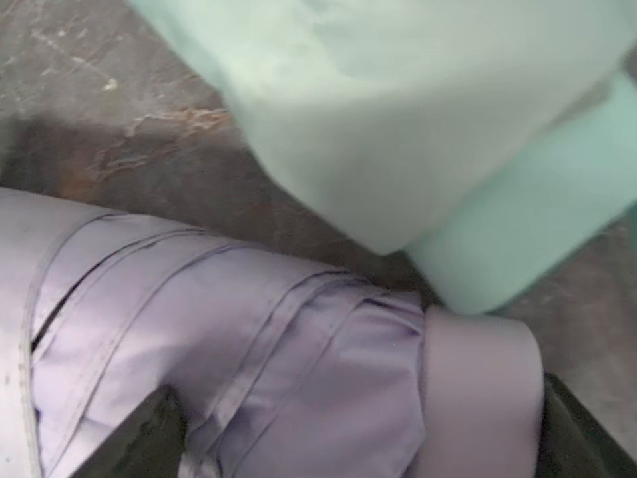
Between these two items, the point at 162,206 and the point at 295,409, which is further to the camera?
the point at 162,206

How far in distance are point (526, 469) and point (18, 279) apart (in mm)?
106

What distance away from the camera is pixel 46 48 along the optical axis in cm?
13.1

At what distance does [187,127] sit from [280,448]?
0.079 m

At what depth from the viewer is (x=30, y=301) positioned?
0.097 metres

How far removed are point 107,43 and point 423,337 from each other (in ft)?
0.369

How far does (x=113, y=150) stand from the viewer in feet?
0.428

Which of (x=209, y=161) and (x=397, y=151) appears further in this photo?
(x=209, y=161)

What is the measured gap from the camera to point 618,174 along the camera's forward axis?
7.5 centimetres

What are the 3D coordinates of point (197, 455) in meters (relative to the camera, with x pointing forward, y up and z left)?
(0.093, -0.037, 0.022)

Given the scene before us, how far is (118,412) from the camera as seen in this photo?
9.4 cm

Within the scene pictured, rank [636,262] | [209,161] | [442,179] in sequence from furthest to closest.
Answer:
[209,161] > [636,262] > [442,179]

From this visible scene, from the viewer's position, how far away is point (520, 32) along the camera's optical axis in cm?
6.7

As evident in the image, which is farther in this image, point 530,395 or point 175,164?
point 175,164

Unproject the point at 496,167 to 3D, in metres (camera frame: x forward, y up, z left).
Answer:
(0.072, 0.011, -0.030)

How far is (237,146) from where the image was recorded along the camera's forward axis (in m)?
0.121

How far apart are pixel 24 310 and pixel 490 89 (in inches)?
3.88

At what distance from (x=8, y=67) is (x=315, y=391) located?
0.128 m

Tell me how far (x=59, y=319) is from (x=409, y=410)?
7.0 cm

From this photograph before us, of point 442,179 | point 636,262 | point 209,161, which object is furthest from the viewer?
point 209,161

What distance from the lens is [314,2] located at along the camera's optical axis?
0.245 ft

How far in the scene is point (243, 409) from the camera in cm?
9.0

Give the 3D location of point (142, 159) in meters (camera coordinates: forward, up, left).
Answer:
(0.128, 0.022, 0.049)
